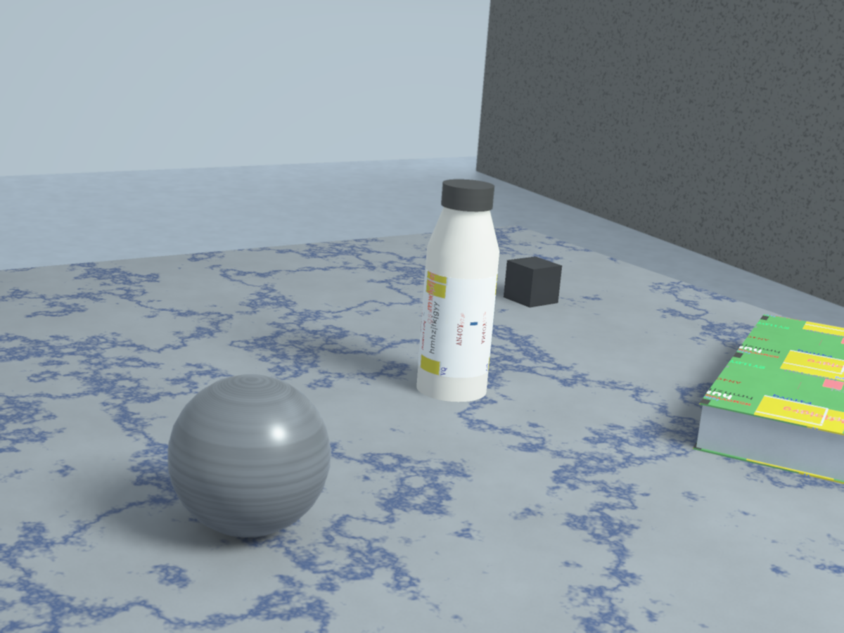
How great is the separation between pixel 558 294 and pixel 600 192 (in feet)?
12.927

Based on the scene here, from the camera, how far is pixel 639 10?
14.620 feet

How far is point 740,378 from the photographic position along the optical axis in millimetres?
678

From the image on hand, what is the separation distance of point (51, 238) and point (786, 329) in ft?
10.987

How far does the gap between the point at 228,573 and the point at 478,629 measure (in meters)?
0.106

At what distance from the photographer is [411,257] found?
3.324 feet

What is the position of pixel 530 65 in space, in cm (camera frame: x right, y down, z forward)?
(47.9, -110.9, 514.6)

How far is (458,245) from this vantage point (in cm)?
66.0

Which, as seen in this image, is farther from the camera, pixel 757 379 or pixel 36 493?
pixel 757 379

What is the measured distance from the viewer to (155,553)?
489 mm

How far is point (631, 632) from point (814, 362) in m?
0.319

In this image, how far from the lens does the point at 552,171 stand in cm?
505.6

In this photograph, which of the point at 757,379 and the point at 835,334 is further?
the point at 835,334

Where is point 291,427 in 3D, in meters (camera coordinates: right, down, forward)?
(-0.054, 0.046, 0.482)

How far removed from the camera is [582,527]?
21.30 inches

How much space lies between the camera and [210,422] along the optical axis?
18.83 inches

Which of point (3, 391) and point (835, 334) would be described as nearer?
point (3, 391)
